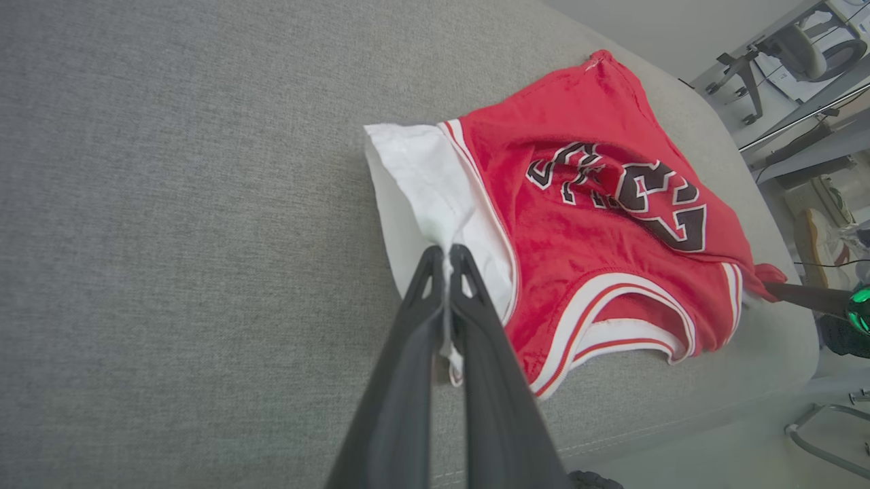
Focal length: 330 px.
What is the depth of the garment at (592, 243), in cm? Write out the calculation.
True span ≈ 25.0 cm
Endpoints: (492, 106), (678, 361)
Apparent span = √((678 - 492)² + (361 - 106)²) = 316 px
Depth = focal length · true span / apparent span = 330 · 25.0 / 316 = 26.1 cm
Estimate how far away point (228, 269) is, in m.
0.148
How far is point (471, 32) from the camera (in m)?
0.284
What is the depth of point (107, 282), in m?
0.128
